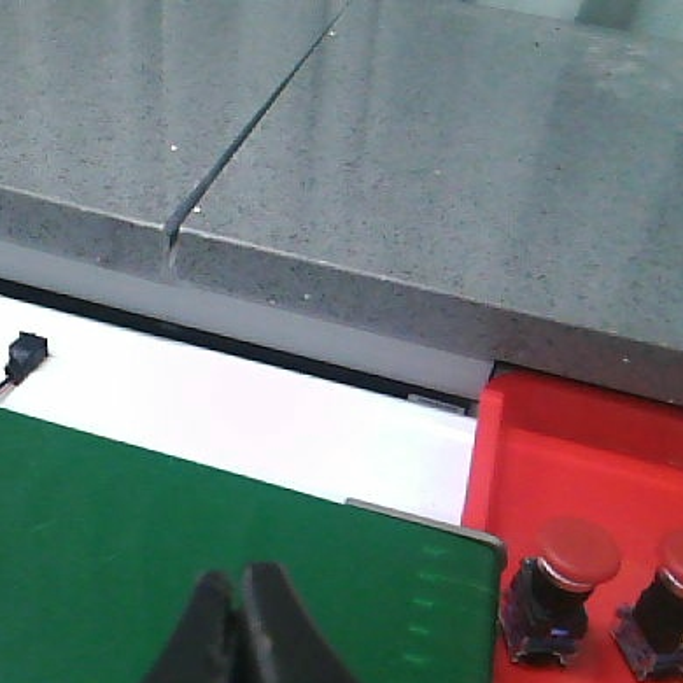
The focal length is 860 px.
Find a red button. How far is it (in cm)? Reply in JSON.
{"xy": [578, 550], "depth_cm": 40.0}
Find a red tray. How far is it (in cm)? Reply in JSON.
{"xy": [641, 468], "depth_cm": 55.8}
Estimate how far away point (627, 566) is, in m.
0.492
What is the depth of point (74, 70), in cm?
74.6
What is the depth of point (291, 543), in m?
0.401
